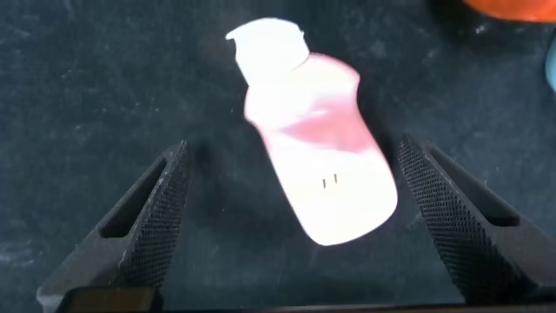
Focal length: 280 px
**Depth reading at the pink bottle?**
approx. 0.125m

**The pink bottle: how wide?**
approx. 0.044m

